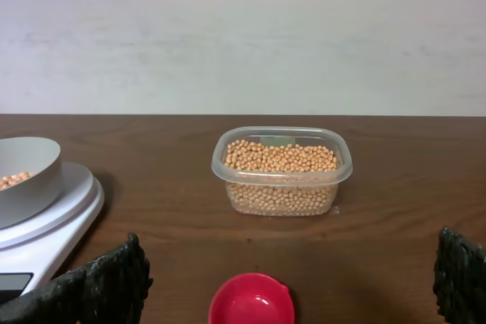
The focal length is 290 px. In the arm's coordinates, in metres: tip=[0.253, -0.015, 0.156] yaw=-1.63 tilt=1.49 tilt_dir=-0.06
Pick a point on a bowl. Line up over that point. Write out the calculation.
Bowl: at (29, 153)
Spot straight below the gripper: below the image
Error right in the image ≈ -0.287 m
Error up in the image ≈ 0.216 m
Image right, in the arm's axes = (cos(yaw), sin(yaw)) = (cos(-1.63), sin(-1.63)) = (-0.059, -0.998)
Image up, in the arm's axes = (-sin(yaw), cos(yaw)) = (0.998, -0.059)
Move = error right × image right + error up × image up = -0.287 × (-0.059, -0.998) + 0.216 × (0.998, -0.059) = (0.233, 0.274) m
Target = tip + move = (0.253, -0.015) + (0.233, 0.274) = (0.486, 0.259) m
Length of the move = √(0.233² + 0.274²) = 0.360 m
Lined up to begin with (within 0.02 m)? 0.360 ≥ 0.02, so no
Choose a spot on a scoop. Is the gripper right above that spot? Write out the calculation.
Scoop: at (250, 301)
Spot straight below the gripper: below the image
Error right in the image ≈ -0.028 m
Error up in the image ≈ 0.086 m
Image right, in the arm's axes = (cos(yaw), sin(yaw)) = (cos(-1.63), sin(-1.63)) = (-0.059, -0.998)
Image up, in the arm's axes = (-sin(yaw), cos(yaw)) = (0.998, -0.059)
Move = error right × image right + error up × image up = -0.028 × (-0.059, -0.998) + 0.086 × (0.998, -0.059) = (0.087, 0.023) m
Target = tip + move = (0.253, -0.015) + (0.087, 0.023) = (0.340, 0.008) m
Length of the move = √(0.087² + 0.023²) = 0.090 m
Lined up (within 0.02 m)? 0.090 ≥ 0.02, so no
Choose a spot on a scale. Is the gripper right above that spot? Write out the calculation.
Scale: at (39, 241)
Spot straight below the gripper: below the image
Error right in the image ≈ -0.233 m
Error up in the image ≈ 0.132 m
Image right, in the arm's axes = (cos(yaw), sin(yaw)) = (cos(-1.63), sin(-1.63)) = (-0.059, -0.998)
Image up, in the arm's axes = (-sin(yaw), cos(yaw)) = (0.998, -0.059)
Move = error right × image right + error up × image up = -0.233 × (-0.059, -0.998) + 0.132 × (0.998, -0.059) = (0.145, 0.225) m
Target = tip + move = (0.253, -0.015) + (0.145, 0.225) = (0.398, 0.210) m
Length of the move = √(0.145² + 0.225²) = 0.268 m
Lined up (within 0.02 m)? 0.268 ≥ 0.02, so no
